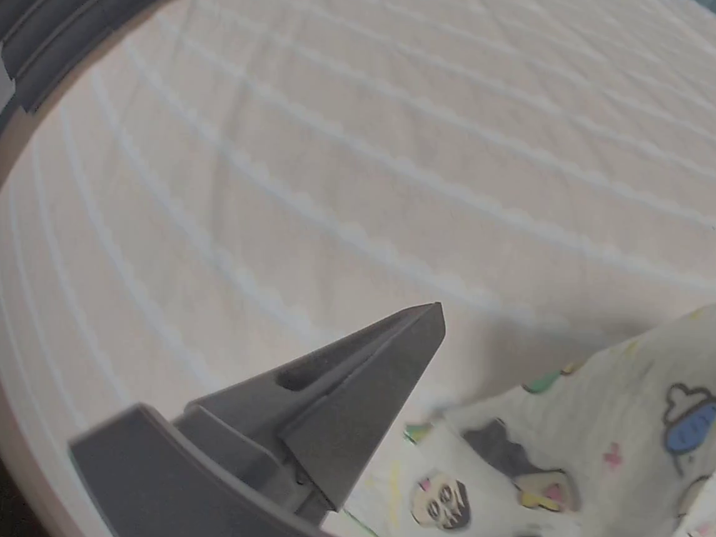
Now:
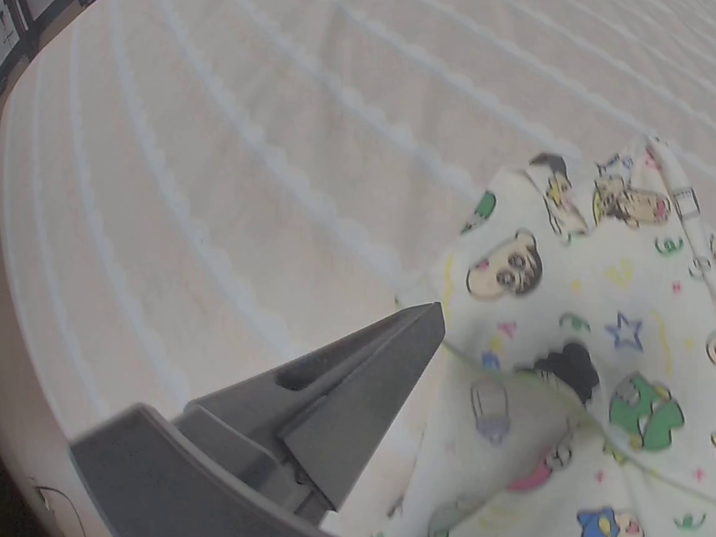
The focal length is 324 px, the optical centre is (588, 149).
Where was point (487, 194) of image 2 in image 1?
hidden
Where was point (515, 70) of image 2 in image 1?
[415, 204]
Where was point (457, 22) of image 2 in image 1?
[346, 149]
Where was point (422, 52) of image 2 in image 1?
[310, 204]
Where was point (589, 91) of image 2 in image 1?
[505, 208]
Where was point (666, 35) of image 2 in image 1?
[596, 94]
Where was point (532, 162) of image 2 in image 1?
hidden
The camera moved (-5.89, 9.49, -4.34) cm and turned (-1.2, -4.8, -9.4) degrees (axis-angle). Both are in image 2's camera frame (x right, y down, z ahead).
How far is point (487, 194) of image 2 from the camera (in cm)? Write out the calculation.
Match in image 1: hidden, so can't triangulate
Depth ≈ 22.4 cm
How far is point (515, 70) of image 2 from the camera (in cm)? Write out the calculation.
Match in image 1: (415, 204)
Lens distortion: too large to triangulate
Depth ≈ 30.7 cm
